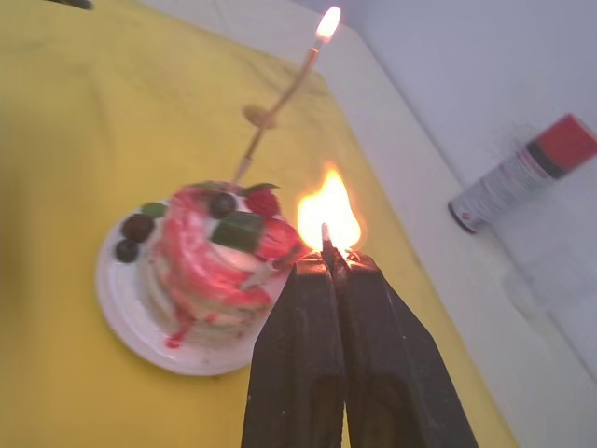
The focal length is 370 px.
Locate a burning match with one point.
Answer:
[324, 234]

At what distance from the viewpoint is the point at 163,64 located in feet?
1.183

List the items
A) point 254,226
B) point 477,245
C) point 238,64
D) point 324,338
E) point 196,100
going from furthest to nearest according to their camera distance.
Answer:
point 477,245 > point 238,64 > point 196,100 > point 254,226 > point 324,338

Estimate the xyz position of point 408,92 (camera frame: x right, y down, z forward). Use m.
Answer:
(0.227, -0.267, 0.739)

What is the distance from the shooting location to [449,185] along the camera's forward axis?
0.601m

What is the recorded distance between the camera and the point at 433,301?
37.7cm

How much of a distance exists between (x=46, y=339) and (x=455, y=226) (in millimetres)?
499

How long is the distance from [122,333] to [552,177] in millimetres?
505

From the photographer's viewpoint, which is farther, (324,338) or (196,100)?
(196,100)

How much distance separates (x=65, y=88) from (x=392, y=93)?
0.587 metres

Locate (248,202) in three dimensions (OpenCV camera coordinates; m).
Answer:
(-0.025, -0.012, 0.193)

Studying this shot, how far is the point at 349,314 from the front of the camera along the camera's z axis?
7.1 cm

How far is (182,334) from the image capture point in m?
0.202

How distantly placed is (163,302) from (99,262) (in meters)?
0.049

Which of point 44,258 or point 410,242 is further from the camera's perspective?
point 410,242

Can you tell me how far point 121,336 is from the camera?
195 mm

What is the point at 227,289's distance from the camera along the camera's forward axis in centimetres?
18.4

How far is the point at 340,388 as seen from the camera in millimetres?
60
